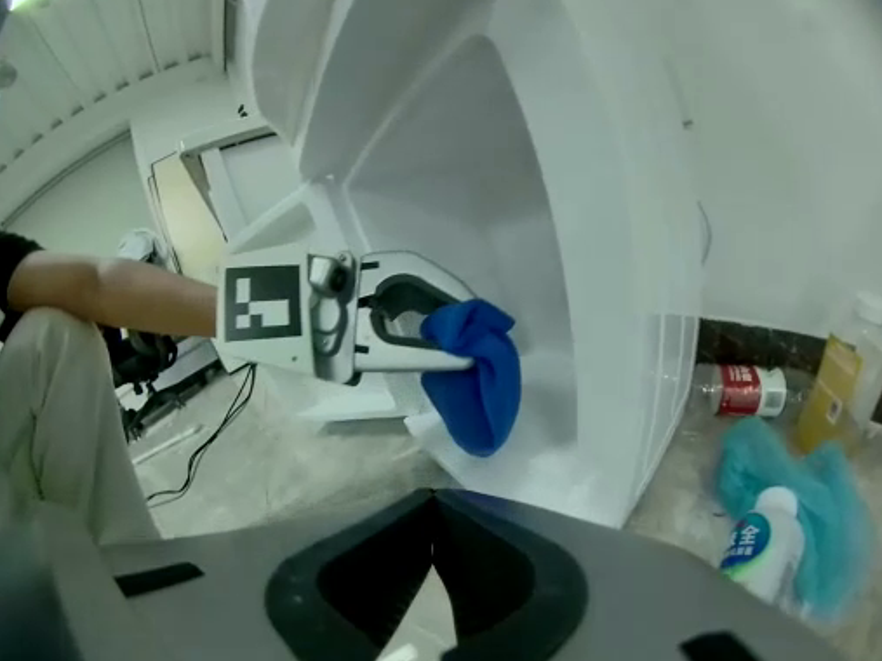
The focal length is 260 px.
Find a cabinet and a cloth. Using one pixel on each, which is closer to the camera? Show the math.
Cabinet: pixel (564, 186), depth ~ 9.1 cm
Cloth: pixel (482, 383), depth ~ 20.1 cm
Depths: 9.1 < 20.1
Answer: cabinet
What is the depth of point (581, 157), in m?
0.079
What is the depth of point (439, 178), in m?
0.279
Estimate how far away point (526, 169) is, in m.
0.242
